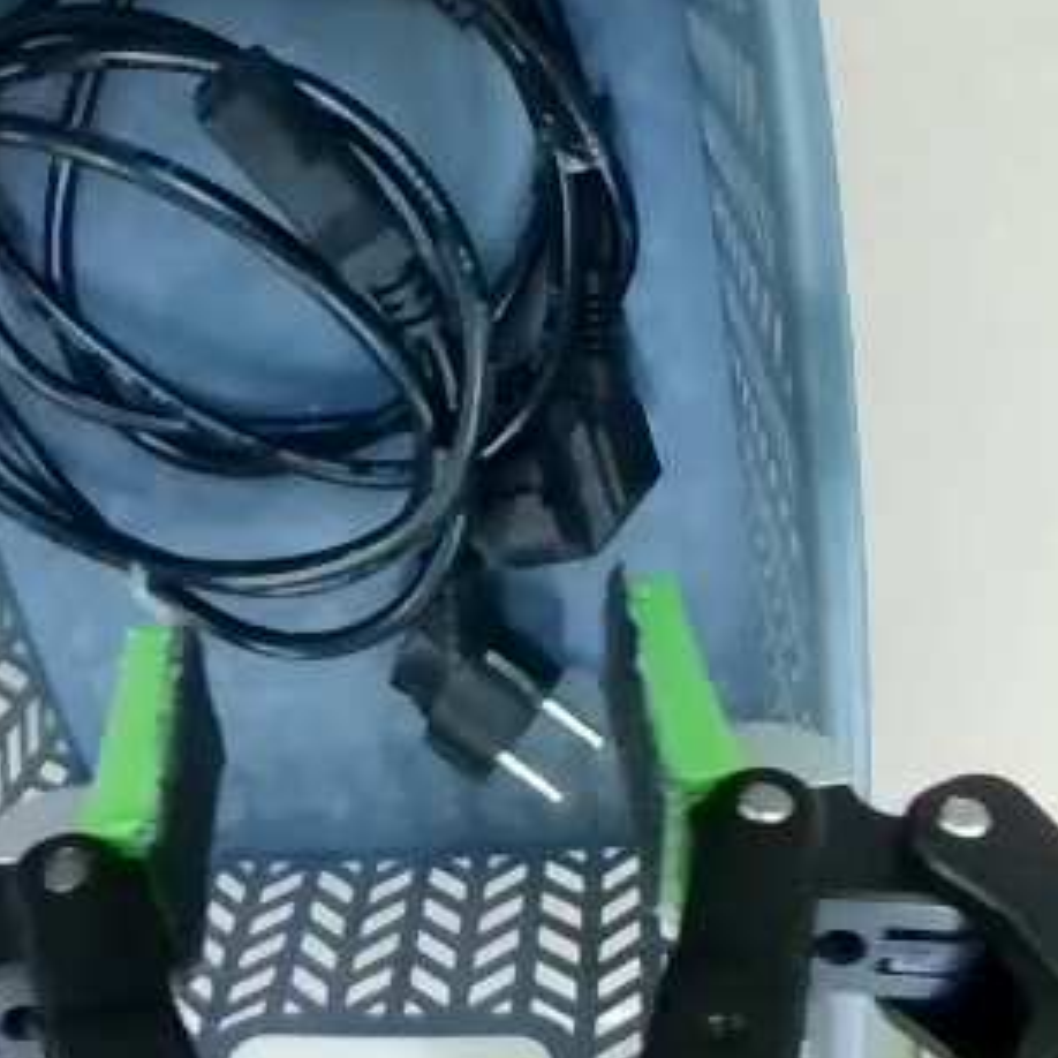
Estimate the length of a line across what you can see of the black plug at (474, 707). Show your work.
True span ≈ 4.0 cm
Opposite edges: (427, 742), (547, 655)
Span in the image = √((547 - 427)² + (742 - 655)²) = 148 px
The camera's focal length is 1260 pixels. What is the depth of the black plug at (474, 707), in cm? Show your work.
Depth = focal length × true span / span in the image = 1260 × 4.0 / 148 = 34.1 cm
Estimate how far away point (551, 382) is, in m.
0.265
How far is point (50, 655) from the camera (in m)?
0.351
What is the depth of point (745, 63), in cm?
16.5
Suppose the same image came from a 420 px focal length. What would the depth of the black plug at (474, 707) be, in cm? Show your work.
Depth = focal length × true span / span in the image = 420 × 4.0 / 148 = 11.4 cm
